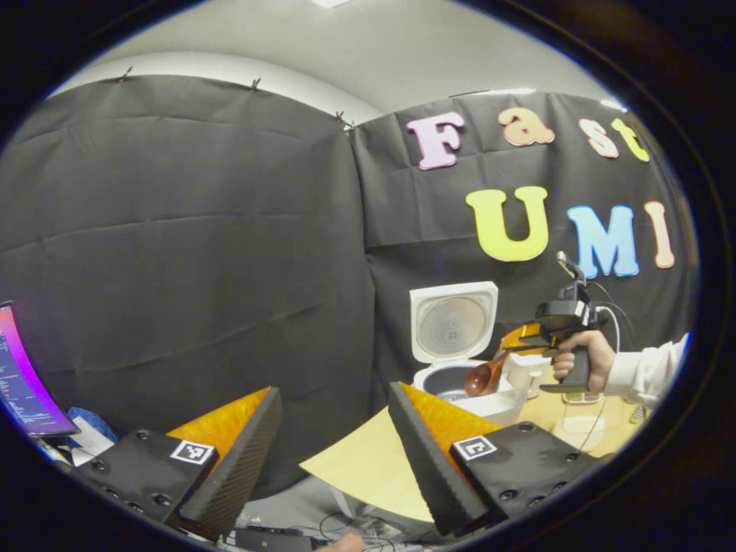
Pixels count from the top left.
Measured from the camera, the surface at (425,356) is 689 mm away.
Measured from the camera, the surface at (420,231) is 1118 mm away.
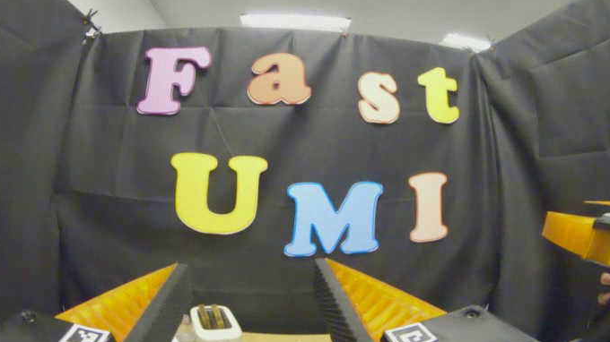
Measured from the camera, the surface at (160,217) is 824 mm away.
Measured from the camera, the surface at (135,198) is 818 mm away.
